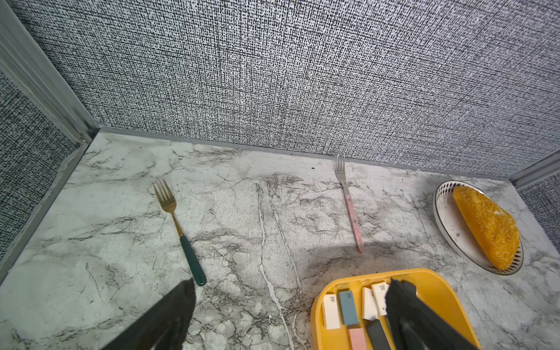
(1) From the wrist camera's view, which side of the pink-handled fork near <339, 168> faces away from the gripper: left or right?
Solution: right
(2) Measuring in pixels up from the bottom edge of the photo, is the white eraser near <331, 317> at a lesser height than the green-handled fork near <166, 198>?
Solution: yes
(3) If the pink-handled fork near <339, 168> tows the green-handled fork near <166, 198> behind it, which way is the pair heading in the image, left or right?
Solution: right
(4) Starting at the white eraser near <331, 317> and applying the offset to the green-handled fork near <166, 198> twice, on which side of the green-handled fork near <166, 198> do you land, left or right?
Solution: left
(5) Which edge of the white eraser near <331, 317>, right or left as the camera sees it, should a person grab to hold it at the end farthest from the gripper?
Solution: right
